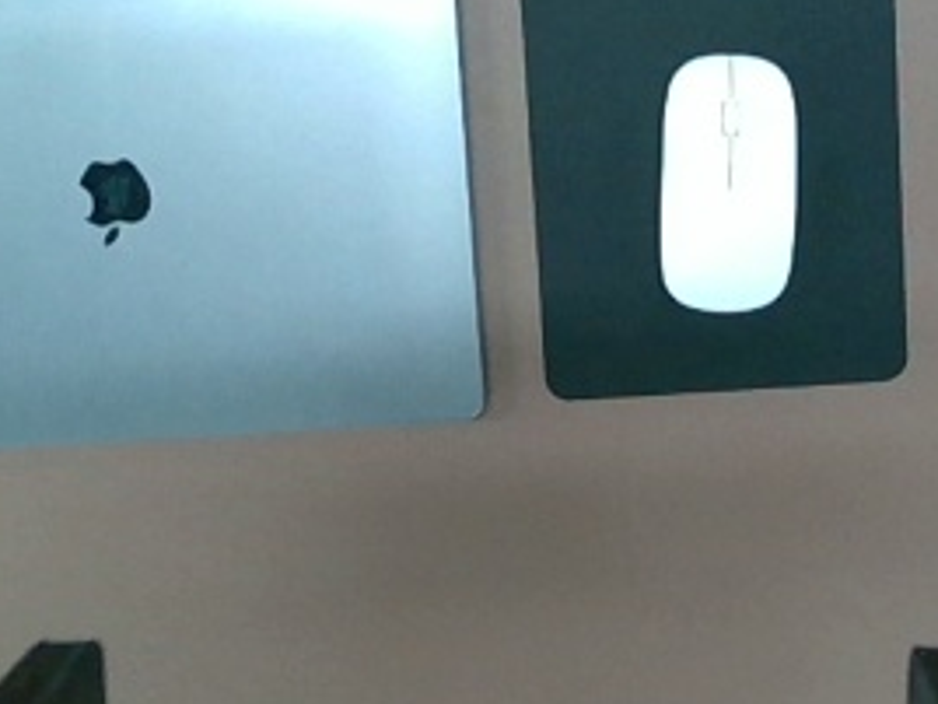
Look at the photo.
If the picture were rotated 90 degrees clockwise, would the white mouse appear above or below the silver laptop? below
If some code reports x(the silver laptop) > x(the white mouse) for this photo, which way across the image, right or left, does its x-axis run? left
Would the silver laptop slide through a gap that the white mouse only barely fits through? no
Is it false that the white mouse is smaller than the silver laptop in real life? no
